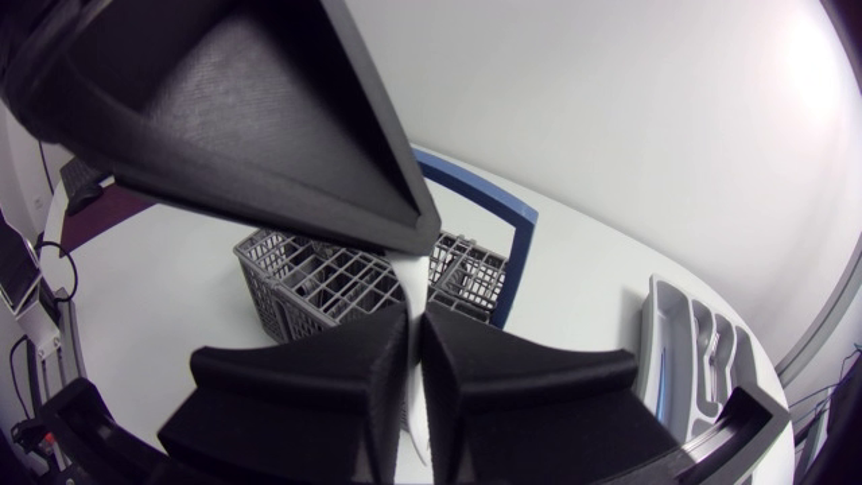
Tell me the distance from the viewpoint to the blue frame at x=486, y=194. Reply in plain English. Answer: About 0.170 m.
